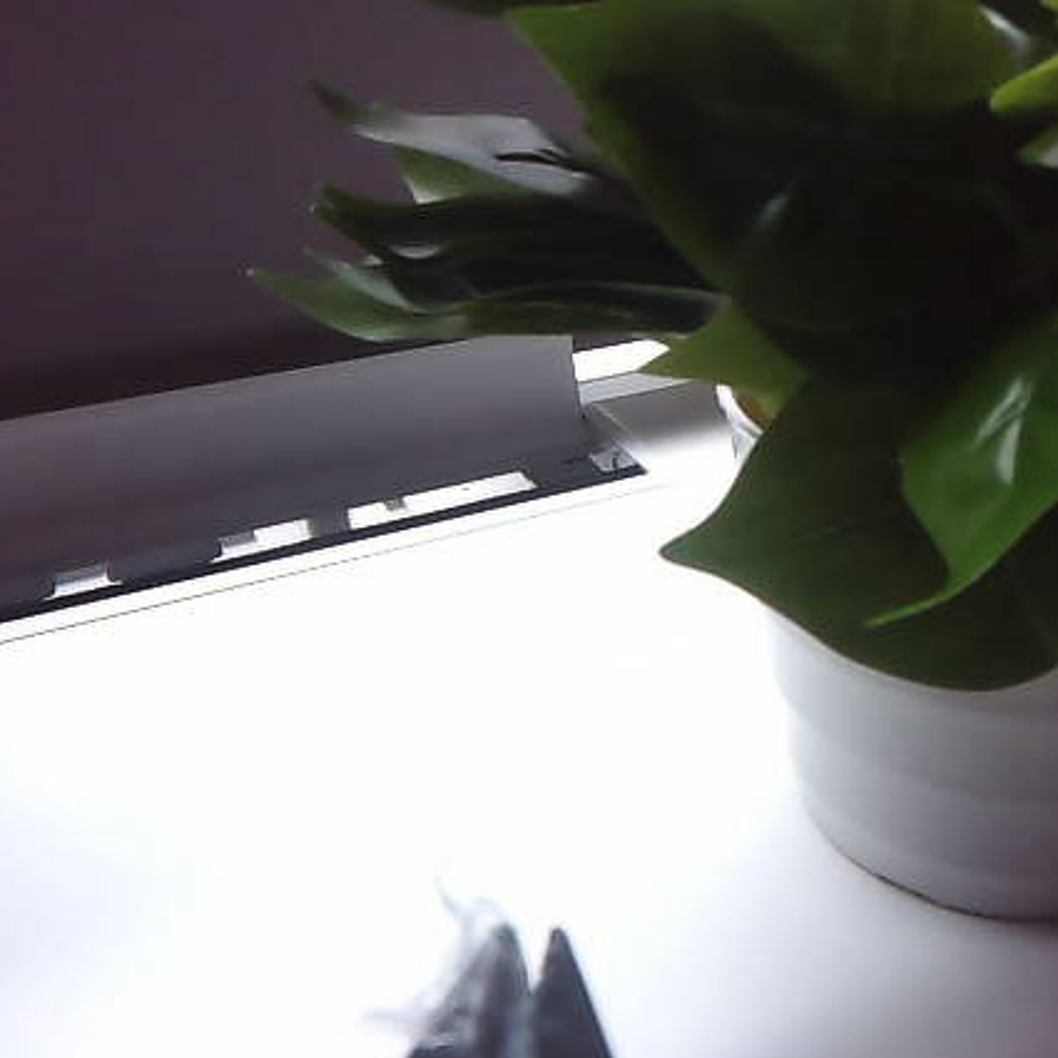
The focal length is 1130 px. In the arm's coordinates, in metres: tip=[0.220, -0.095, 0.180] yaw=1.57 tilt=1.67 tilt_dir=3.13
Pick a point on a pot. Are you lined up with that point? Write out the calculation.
Pot: at (1014, 802)
Going straight down, the gripper lands: below the picture
Offset right in the picture ≈ 0.092 m
Offset up in the picture ≈ 0.161 m
Picture right, in the arm's axes = (cos(yaw), sin(yaw)) = (cos(1.57), sin(1.57)) = (0.001, 1.000)
Picture up, in the arm's axes = (-sin(yaw), cos(yaw)) = (-1.000, 0.001)
Move = offset right * picture right + offset up * picture up = 0.092 * (0.001, 1.000) + 0.161 * (-1.000, 0.001) = (-0.161, 0.092) m
Goal = tip + move = (0.220, -0.095) + (-0.161, 0.092) = (0.059, -0.003) m
Length of the move = sqrt((-0.161)^2 + 0.092^2) = 0.185 m
Lined up (within 0.02 m)? 0.185 >= 0.02, so no
